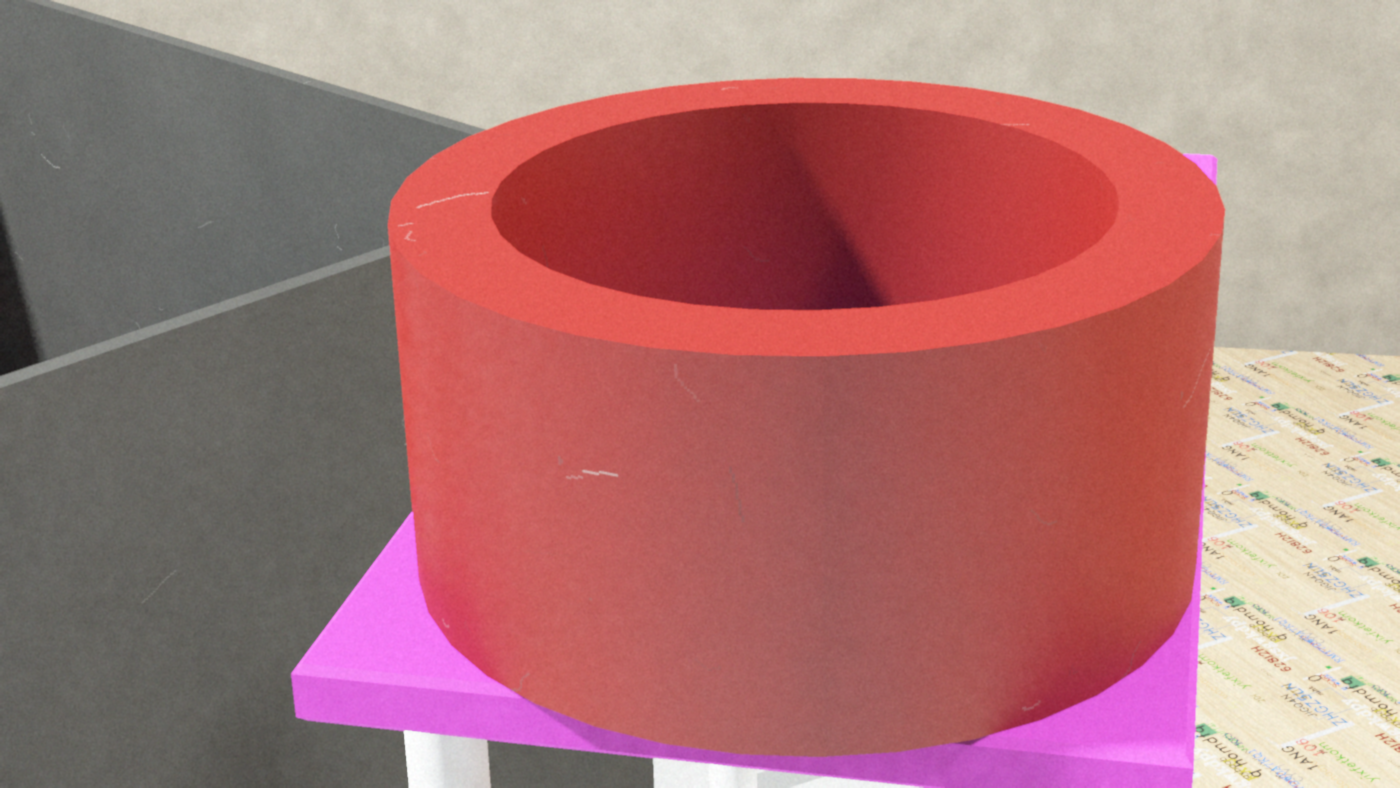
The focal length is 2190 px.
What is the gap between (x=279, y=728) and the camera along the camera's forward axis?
1.936ft

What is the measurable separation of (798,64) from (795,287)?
2.697 meters

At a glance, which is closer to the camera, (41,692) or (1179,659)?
(1179,659)

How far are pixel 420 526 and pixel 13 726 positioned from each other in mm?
299

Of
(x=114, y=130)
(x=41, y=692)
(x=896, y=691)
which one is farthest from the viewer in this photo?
(x=114, y=130)

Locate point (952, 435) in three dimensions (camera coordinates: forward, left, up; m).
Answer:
(0.227, -0.026, -0.004)

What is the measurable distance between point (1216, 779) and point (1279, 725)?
0.401ft

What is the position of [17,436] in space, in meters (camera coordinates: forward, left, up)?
(0.506, 0.158, -0.010)

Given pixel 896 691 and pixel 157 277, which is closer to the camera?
pixel 896 691

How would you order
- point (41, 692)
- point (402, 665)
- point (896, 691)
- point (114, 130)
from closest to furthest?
point (896, 691) < point (402, 665) < point (41, 692) < point (114, 130)

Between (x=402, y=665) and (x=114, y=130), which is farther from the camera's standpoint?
(x=114, y=130)

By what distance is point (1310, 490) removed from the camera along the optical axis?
103.47 inches

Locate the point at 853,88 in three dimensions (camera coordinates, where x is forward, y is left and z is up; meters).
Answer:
(0.307, -0.022, 0.043)

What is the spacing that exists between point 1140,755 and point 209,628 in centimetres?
36.7

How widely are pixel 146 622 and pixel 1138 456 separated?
362 millimetres

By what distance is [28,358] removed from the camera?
92.9cm

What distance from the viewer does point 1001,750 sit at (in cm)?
24.4

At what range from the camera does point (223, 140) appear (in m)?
0.767

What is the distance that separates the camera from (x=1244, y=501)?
102.60 inches

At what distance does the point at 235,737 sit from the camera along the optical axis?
22.83 inches

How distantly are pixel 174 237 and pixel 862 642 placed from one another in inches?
24.40

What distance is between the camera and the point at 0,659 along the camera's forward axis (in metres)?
0.520

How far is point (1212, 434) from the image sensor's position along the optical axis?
9.106ft
